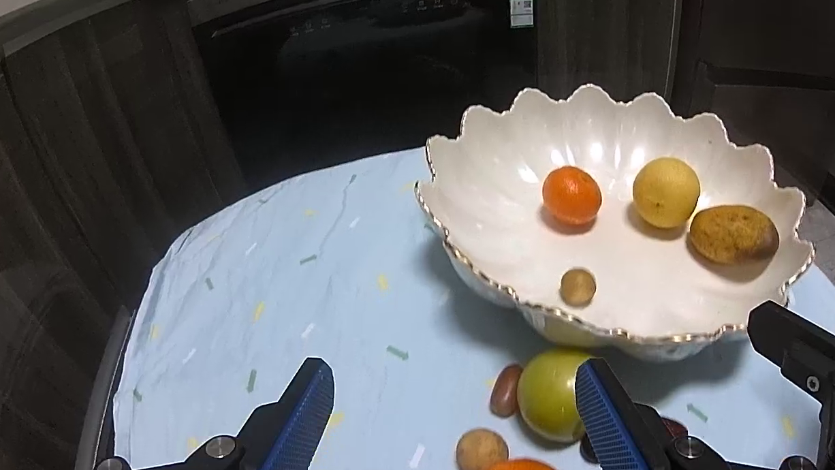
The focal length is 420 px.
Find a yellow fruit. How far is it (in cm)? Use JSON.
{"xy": [665, 192], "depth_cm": 27.5}
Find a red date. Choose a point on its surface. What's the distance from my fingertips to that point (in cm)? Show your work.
Where the fingertips would meet: at (453, 364), depth: about 13.1 cm
Red date: at (505, 389), depth: about 21.9 cm
Forward = object depth - fingertip depth = 21.9 - 13.1 = 8.8 cm
Right of the fingertips: about 2.8 cm
Down from the fingertips: about 3.9 cm
Distance = sqrt(forward^2 + right^2 + down^2) = sqrt(8.8^2 + 2.8^2 + 3.9^2) = 10.0 cm
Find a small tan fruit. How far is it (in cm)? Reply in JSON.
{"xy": [577, 285], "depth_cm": 25.2}
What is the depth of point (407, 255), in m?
0.32
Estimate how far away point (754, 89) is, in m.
0.69
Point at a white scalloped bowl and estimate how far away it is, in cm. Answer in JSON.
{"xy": [500, 201], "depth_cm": 33.8}
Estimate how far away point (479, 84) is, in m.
0.73
